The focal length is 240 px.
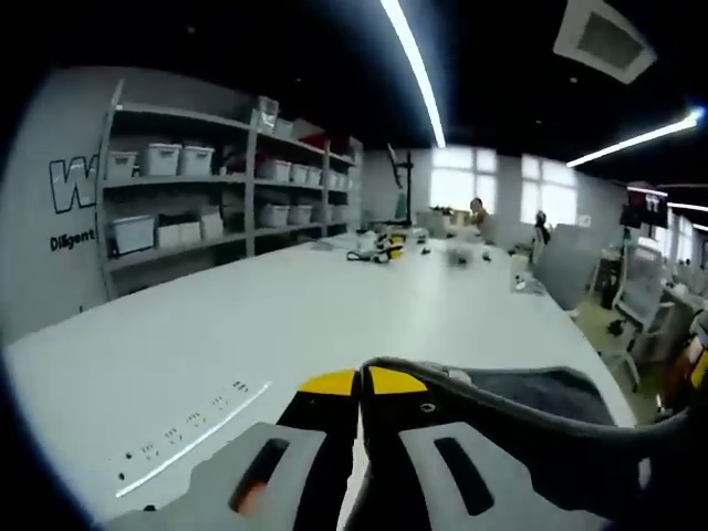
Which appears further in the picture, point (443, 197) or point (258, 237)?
point (443, 197)

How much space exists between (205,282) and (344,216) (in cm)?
417.9

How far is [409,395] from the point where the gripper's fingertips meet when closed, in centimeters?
4.7

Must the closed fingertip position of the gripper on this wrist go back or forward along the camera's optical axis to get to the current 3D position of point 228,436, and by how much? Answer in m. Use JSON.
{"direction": "forward", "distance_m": 0.050}

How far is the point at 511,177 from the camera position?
465.9 centimetres

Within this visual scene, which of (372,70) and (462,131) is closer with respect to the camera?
(372,70)

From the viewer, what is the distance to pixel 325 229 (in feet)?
12.50

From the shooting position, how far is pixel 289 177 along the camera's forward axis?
107.46 inches

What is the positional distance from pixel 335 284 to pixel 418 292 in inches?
9.41

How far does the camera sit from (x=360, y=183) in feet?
16.63

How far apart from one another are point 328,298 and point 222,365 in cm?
32.4

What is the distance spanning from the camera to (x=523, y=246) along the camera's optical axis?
482.2cm

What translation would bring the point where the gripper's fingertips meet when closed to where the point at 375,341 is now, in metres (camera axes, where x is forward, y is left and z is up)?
(0.275, -0.033, -0.085)

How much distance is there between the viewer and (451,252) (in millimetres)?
969

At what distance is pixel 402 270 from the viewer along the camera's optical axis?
2.785 ft

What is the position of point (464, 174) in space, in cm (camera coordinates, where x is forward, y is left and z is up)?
(511.2, -263.5, 224.6)

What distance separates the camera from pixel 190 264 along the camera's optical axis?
6.686 ft

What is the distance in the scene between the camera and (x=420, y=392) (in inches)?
3.32

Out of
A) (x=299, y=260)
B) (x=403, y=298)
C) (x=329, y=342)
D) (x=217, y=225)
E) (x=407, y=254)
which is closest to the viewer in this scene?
(x=329, y=342)

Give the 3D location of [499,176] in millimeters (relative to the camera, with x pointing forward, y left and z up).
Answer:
(4782, -3521, 2195)

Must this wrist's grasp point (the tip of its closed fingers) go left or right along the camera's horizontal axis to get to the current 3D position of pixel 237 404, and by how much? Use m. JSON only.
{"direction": "left", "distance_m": 0.148}

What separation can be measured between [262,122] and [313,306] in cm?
245.0

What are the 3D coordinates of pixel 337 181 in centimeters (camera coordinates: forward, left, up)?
(383.8, 34.7, 141.2)

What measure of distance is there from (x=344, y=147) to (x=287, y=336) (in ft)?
16.48

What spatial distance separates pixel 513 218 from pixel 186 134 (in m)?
6.46

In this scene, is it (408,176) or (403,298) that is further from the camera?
(408,176)

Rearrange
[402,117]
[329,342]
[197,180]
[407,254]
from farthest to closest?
[402,117], [197,180], [407,254], [329,342]
